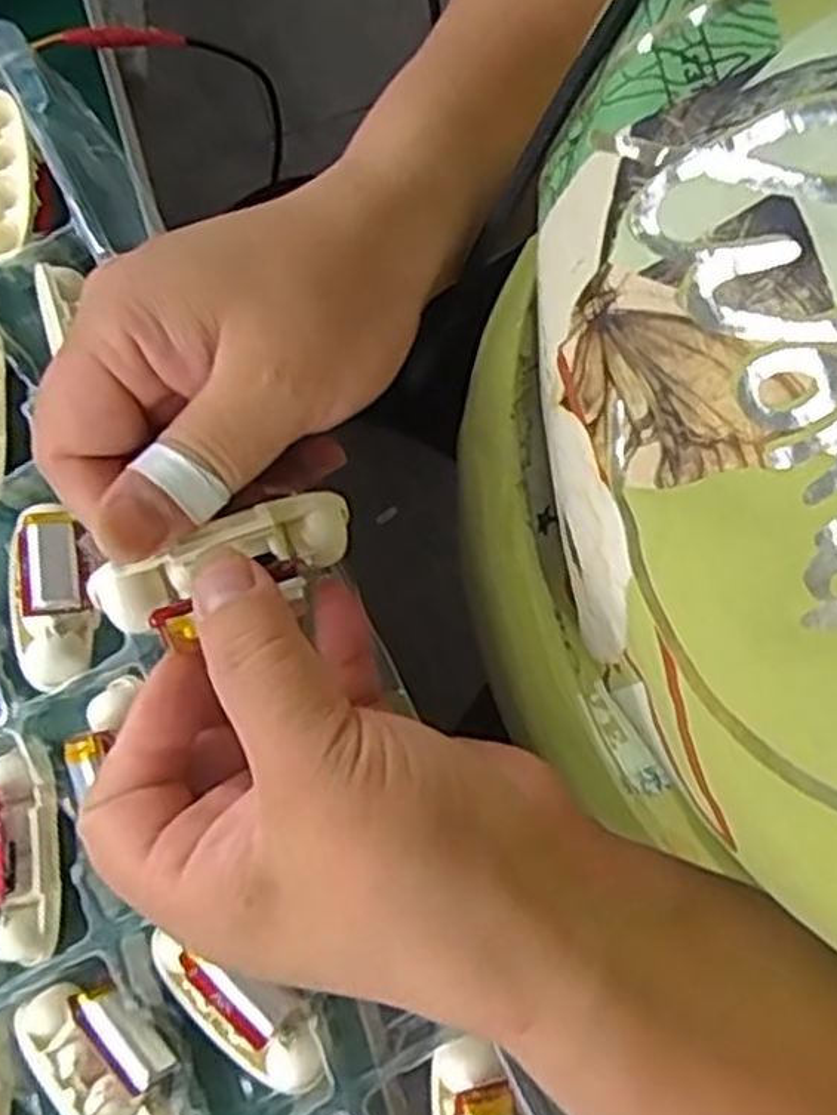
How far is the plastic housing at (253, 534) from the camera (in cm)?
24.6
